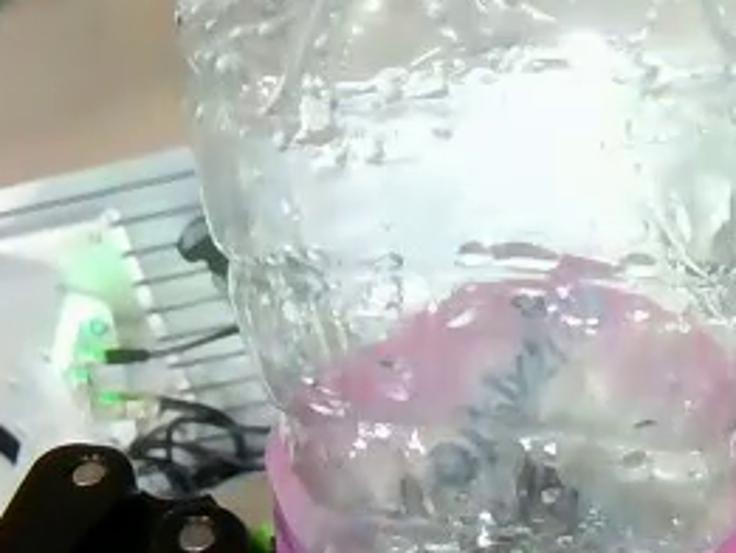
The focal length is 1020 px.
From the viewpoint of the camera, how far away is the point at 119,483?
0.394 feet

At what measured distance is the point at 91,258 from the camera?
0.829m

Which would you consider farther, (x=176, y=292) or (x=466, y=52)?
(x=176, y=292)

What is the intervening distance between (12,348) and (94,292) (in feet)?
0.334

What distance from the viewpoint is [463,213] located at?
8.5 centimetres

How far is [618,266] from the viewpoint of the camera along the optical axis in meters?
0.086

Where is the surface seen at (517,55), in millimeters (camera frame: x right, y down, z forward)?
(12, -18, 80)

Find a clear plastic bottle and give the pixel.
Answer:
[511, 159]

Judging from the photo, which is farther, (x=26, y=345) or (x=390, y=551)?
(x=26, y=345)

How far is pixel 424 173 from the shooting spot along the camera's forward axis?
0.084 metres

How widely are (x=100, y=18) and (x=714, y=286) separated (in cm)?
54.9

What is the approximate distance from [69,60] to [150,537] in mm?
529

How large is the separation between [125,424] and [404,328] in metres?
0.837

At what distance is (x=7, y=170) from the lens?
25.05 inches

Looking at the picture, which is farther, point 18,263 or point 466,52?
point 18,263

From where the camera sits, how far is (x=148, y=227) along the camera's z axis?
0.819 metres

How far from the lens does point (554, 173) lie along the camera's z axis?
0.272 feet

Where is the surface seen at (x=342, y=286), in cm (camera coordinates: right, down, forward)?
(-0.2, 0.1, 9.0)
